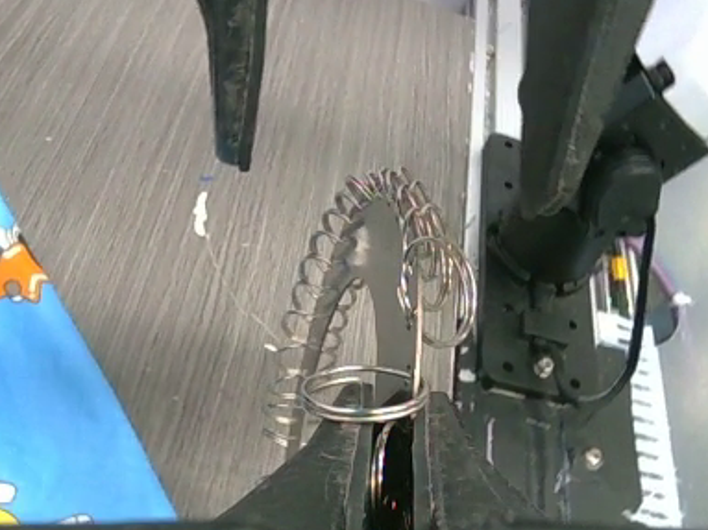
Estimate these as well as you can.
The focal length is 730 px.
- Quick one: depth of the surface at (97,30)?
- ~47.6 centimeters
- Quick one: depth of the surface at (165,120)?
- ~44.3 centimeters
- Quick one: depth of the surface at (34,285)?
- ~33.4 centimeters
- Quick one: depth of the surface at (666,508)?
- ~36.3 centimeters
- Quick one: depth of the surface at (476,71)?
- ~55.9 centimeters
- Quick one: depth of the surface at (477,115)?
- ~52.8 centimeters
